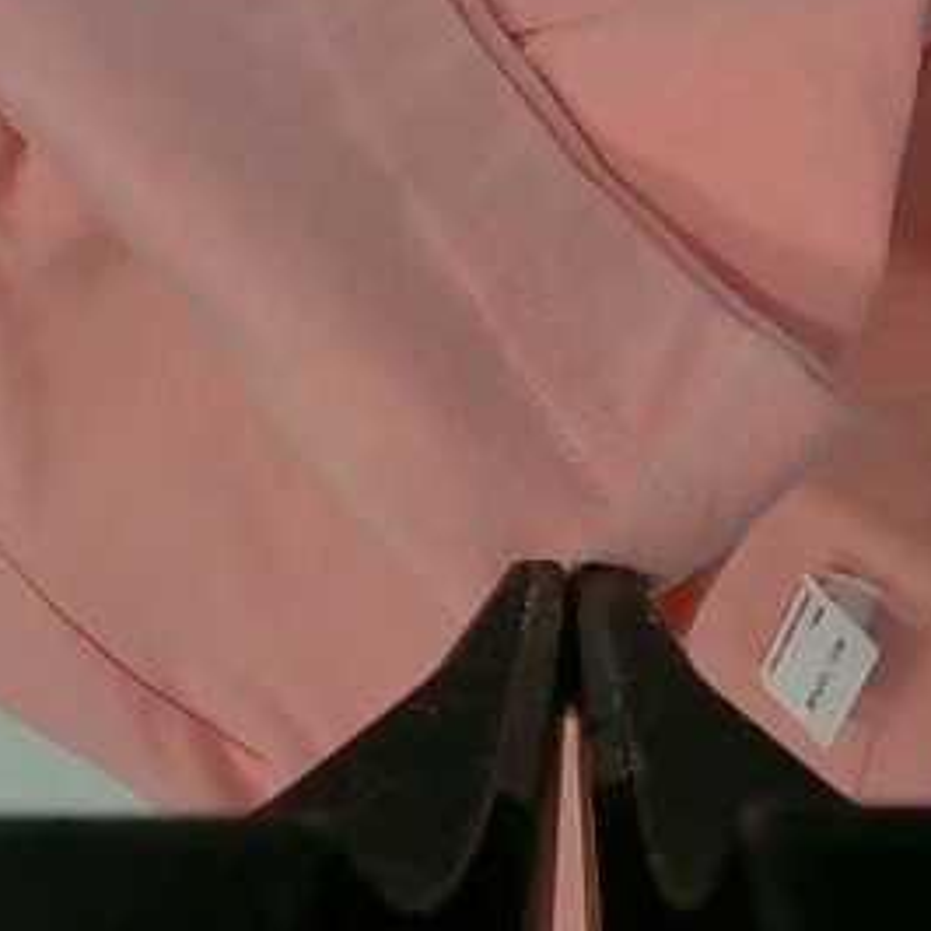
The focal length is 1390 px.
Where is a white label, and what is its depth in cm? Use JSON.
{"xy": [824, 659], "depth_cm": 27.3}
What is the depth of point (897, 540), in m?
0.263
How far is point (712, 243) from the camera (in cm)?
21.1
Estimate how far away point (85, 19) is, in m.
0.259
